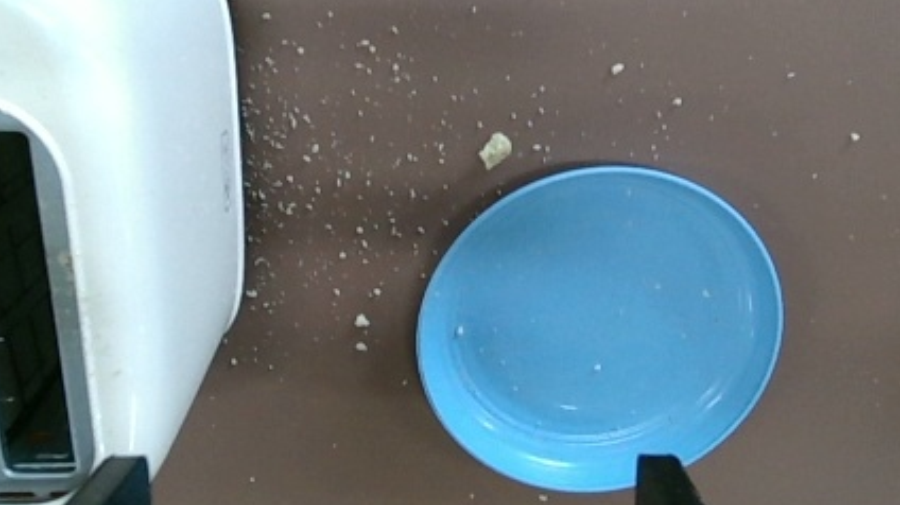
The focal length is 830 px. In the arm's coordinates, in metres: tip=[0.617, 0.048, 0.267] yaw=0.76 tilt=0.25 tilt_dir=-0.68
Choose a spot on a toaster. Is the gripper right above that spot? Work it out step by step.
Toaster: pixel (79, 71)
Where the gripper would land: (408, 107)
Error right in the image: about -0.096 m
Error up in the image: about 0.058 m
Image right, in the arm's axes = (cos(yaw), sin(yaw)) = (cos(0.76), sin(0.76)) = (0.725, 0.689)
Image up, in the arm's axes = (-sin(yaw), cos(yaw)) = (-0.689, 0.725)
Move = error right * image right + error up * image up = -0.096 * (0.725, 0.689) + 0.058 * (-0.689, 0.725) = (-0.110, -0.024) m
Target = tip + move = (0.617, 0.048) + (-0.110, -0.024) = (0.507, 0.024) m
Length of the move = sqrt((-0.110)^2 + (-0.024)^2) = 0.113 m
Lined up (within 0.02 m)? 0.113 >= 0.02, so no
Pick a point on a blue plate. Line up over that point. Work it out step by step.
Blue plate: pixel (601, 325)
Where the gripper would land: (408, 107)
Error right in the image: about 0.104 m
Error up in the image: about -0.129 m
Image right, in the arm's axes = (cos(yaw), sin(yaw)) = (cos(0.76), sin(0.76)) = (0.725, 0.689)
Image up, in the arm's axes = (-sin(yaw), cos(yaw)) = (-0.689, 0.725)
Move = error right * image right + error up * image up = 0.104 * (0.725, 0.689) + (-0.129) * (-0.689, 0.725) = (0.164, -0.022) m
Target = tip + move = (0.617, 0.048) + (0.164, -0.022) = (0.781, 0.026) m
Length of the move = sqrt(0.164^2 + (-0.022)^2) = 0.165 m
Already lined up (within 0.02 m)? 0.165 >= 0.02, so no
